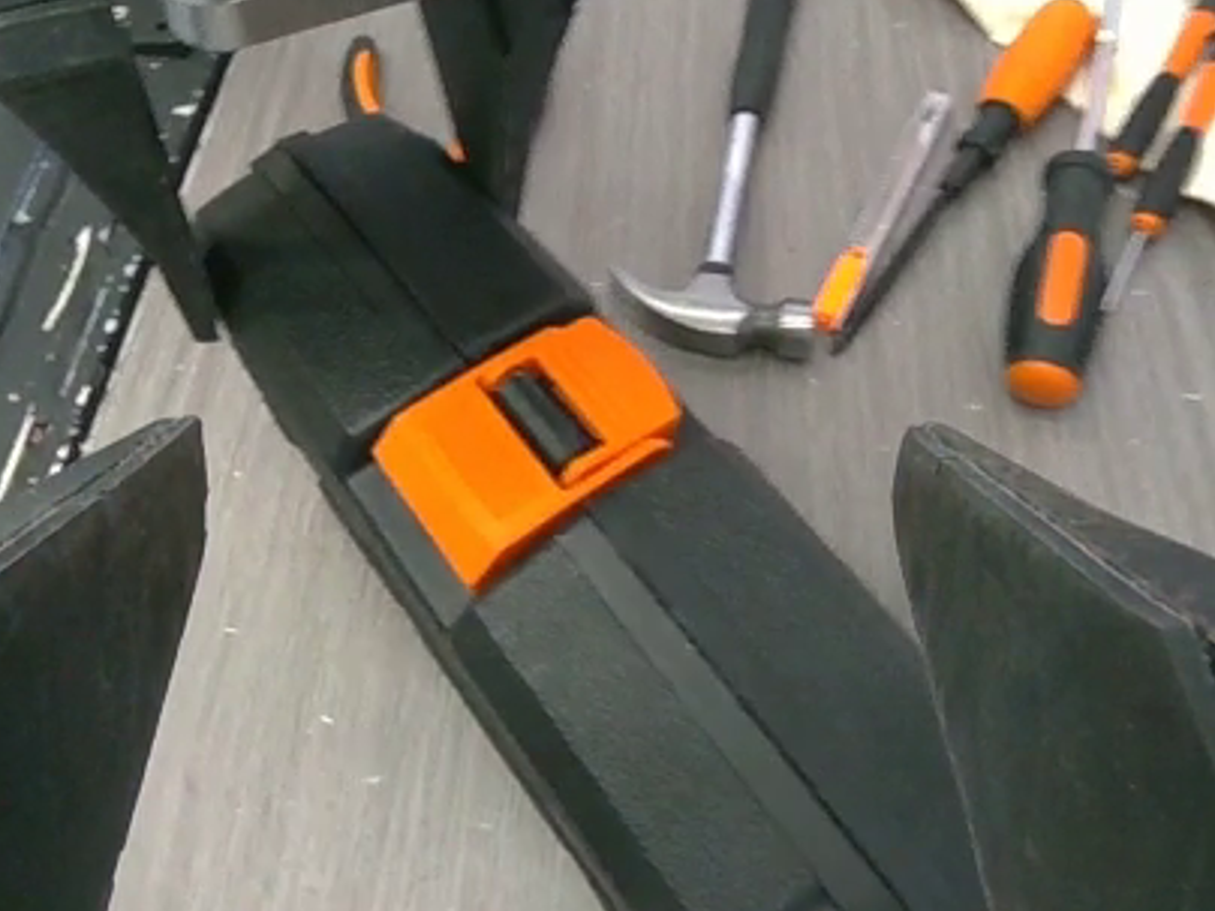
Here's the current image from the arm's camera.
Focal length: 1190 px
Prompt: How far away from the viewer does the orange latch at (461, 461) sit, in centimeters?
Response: About 22.7 cm.

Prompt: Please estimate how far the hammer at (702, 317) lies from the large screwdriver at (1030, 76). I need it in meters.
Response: About 0.164 m.

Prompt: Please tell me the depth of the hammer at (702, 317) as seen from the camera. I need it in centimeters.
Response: About 40.5 cm.

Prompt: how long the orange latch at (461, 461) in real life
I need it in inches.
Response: About 2.2 in.

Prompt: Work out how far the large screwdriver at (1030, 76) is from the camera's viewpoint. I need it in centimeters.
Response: About 44.7 cm.

